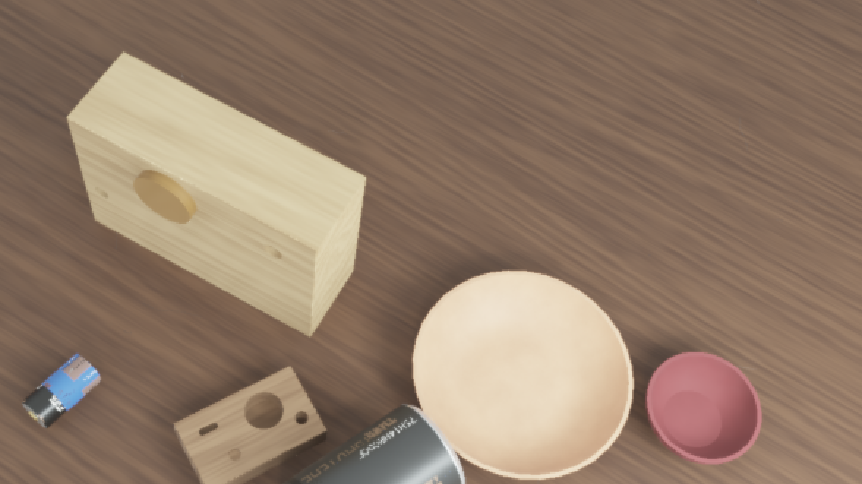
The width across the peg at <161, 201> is 4.6 centimetres.
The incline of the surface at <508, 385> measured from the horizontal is 0°.
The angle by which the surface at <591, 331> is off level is 48°.
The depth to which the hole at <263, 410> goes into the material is 2.0 centimetres.
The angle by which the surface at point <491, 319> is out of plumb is 60°.
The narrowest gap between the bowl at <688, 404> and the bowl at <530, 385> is 1.3 centimetres.
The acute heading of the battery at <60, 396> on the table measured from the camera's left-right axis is 50°.
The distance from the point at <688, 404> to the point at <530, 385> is 12.2 centimetres.
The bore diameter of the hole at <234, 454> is 0.8 centimetres.
